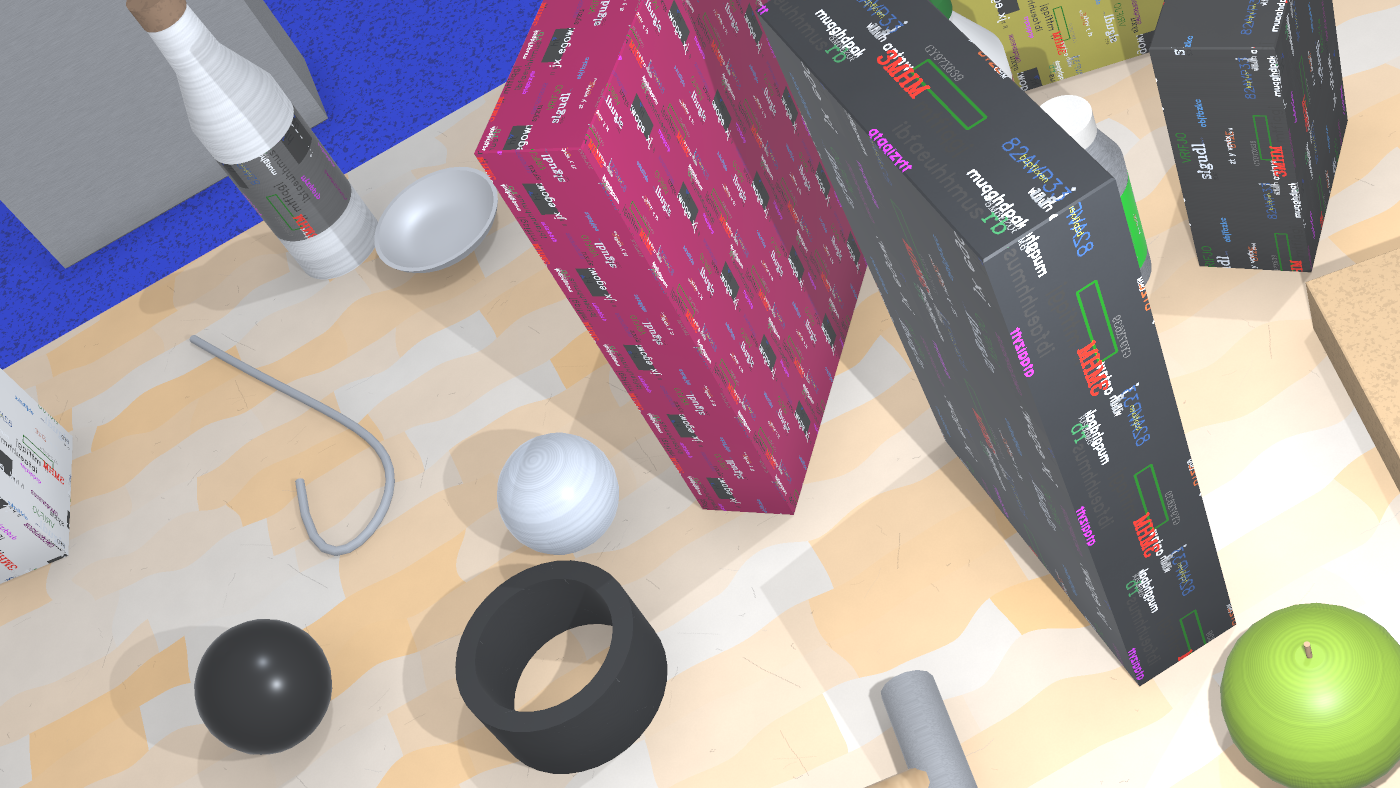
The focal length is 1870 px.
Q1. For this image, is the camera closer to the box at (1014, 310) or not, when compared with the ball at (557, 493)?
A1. Yes.

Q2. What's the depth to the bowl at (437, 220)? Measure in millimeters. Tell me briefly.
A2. Around 1239 mm.

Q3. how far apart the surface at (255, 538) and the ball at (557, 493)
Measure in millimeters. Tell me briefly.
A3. About 243 mm.

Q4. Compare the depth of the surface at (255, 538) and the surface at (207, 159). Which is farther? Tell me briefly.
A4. The surface at (207, 159), I'd say.

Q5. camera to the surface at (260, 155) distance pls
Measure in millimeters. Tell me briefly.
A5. Roughly 1161 mm.

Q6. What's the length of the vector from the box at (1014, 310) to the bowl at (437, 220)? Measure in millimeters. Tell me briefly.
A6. About 650 mm apart.

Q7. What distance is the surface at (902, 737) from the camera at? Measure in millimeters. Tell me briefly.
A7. Around 872 mm.

